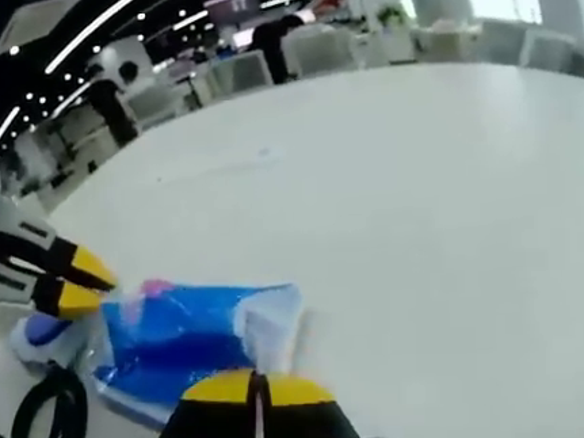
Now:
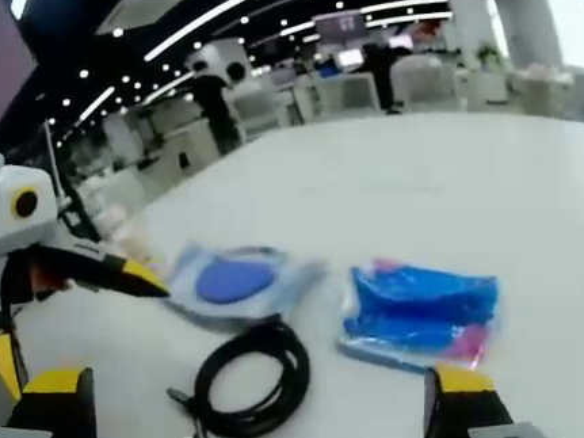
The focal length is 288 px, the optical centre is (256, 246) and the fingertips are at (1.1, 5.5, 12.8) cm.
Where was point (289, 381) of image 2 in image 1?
[69, 427]
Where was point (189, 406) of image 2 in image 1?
out of view
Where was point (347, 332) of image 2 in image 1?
[100, 381]
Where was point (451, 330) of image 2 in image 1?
[191, 376]
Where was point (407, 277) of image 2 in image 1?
[176, 303]
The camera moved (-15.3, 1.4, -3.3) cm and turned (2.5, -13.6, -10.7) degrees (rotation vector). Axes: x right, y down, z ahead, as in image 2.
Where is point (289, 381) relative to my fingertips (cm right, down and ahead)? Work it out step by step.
In image 1: (69, 427)
Lens distortion: too large to triangulate
Depth ≈ 19.9 cm
Right of the camera ≈ 2.4 cm
Down from the camera ≈ 10.2 cm
Offset = (right, down, depth) - fingertips = (2.4, 10.2, 19.9) - (1.1, 5.5, 12.8) = (1.3, 4.7, 7.1) cm
Between the fingers? no
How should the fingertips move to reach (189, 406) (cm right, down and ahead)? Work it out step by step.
In image 1: out of view, so can't triangulate
Depth ≈ 20.1 cm
Right of the camera ≈ -5.4 cm
Down from the camera ≈ 12.8 cm
Offset = (right, down, depth) - fingertips = (-5.4, 12.8, 20.1) - (1.1, 5.5, 12.8) = (-6.5, 7.3, 7.3) cm
Between the fingers? no
